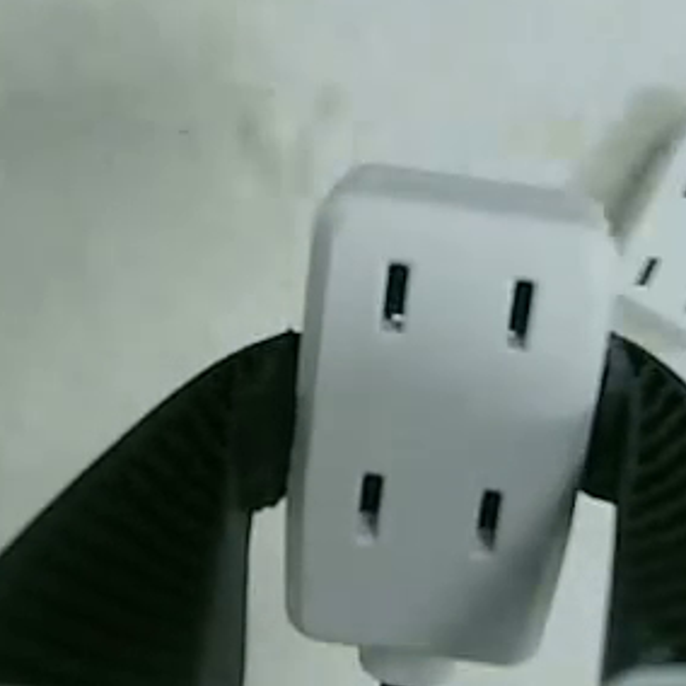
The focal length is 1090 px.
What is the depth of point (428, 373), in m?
0.122
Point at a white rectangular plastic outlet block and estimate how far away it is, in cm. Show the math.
Position in the image: (443, 431)
Opposite edges: (411, 657), (475, 178)
Size in the image = √((475 - 411)² + (657 - 178)²) = 483 px
Physical size ≈ 5.7 cm
Depth = focal length × physical size / size in the image = 1090 × 5.7 / 483 = 12.9 cm
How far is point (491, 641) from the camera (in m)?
0.129
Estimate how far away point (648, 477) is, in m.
0.107
